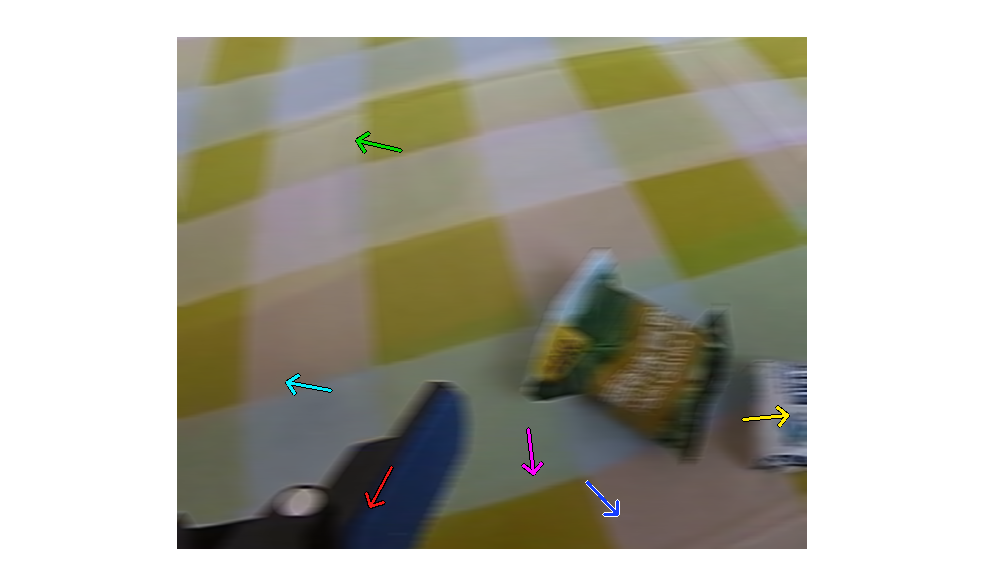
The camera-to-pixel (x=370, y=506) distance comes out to 8cm.
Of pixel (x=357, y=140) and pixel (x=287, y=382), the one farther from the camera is pixel (x=357, y=140).
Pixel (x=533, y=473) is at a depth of 16cm.
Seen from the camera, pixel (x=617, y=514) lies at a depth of 15cm.
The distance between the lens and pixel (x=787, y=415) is 14cm.
